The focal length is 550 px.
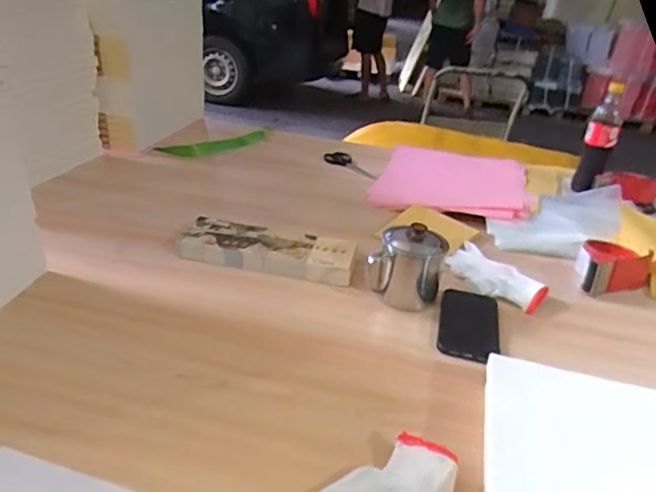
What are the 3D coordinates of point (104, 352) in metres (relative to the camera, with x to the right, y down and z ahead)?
(-0.256, 0.122, 0.625)

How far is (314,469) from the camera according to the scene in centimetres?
50.6

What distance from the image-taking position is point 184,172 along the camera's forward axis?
3.764 ft

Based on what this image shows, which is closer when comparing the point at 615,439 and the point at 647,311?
the point at 615,439

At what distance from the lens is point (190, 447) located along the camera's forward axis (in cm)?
51.9

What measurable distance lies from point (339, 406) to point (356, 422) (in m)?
0.027

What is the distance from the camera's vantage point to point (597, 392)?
0.557m

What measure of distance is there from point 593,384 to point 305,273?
396 mm

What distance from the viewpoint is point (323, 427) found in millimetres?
552

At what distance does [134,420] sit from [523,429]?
38.2 cm

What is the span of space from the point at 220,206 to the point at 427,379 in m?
0.544

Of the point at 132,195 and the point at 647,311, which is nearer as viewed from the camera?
the point at 647,311

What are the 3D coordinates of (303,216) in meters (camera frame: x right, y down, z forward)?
(-0.046, -0.055, 1.020)

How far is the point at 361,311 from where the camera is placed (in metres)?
0.749

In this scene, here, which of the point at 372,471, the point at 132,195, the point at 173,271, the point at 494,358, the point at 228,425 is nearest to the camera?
the point at 372,471

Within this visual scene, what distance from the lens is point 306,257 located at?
0.816 m

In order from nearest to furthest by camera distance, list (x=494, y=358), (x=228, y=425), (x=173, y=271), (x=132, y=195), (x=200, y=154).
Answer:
1. (x=228, y=425)
2. (x=494, y=358)
3. (x=173, y=271)
4. (x=132, y=195)
5. (x=200, y=154)

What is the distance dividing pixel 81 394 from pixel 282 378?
0.683ft

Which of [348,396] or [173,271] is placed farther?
[173,271]

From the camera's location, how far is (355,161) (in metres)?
1.300

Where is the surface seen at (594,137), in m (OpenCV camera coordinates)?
(0.565, -0.229, 1.155)

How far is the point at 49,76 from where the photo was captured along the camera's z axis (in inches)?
40.10

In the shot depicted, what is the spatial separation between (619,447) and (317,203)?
2.261 feet
